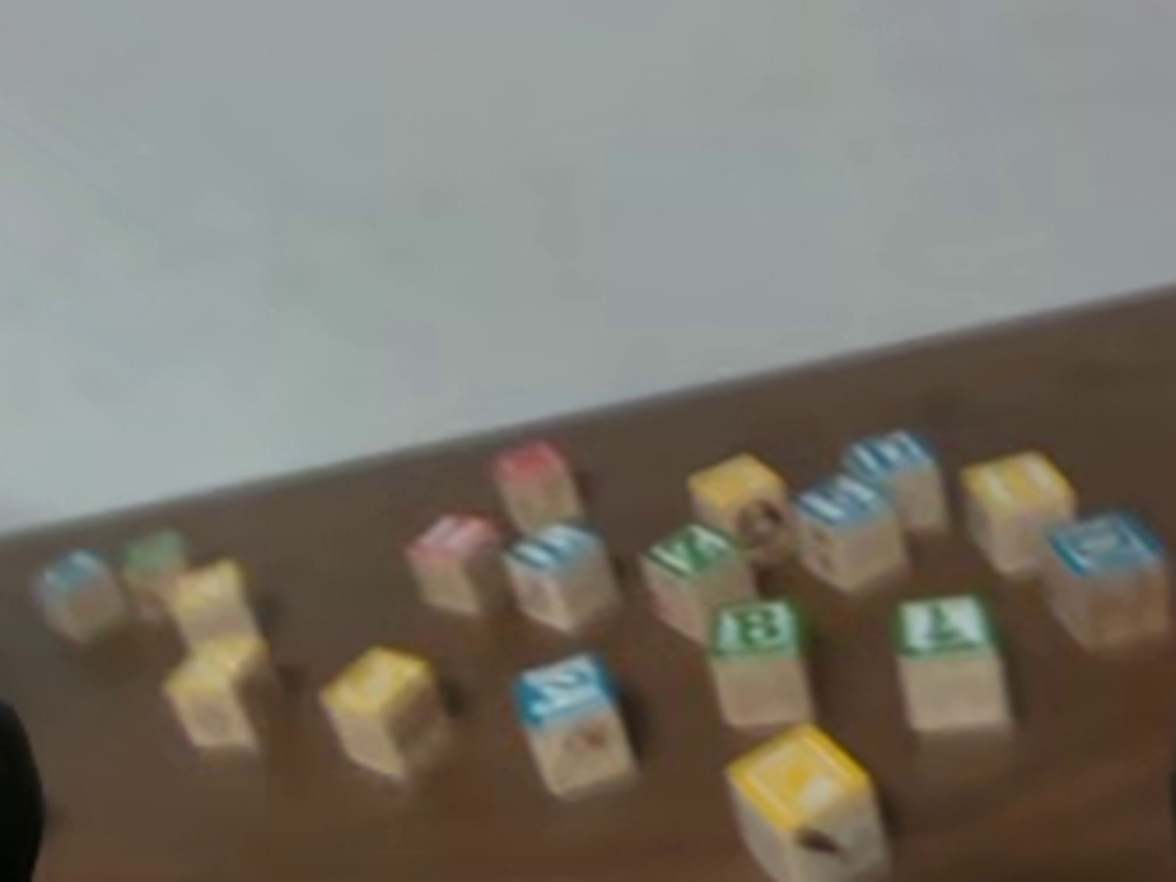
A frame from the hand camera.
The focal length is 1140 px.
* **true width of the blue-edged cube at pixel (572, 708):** 1 inch.
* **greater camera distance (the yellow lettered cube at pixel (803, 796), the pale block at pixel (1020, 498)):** The pale block.
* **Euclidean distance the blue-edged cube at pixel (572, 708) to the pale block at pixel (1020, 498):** 7 inches.
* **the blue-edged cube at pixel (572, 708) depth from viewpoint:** 15 inches.
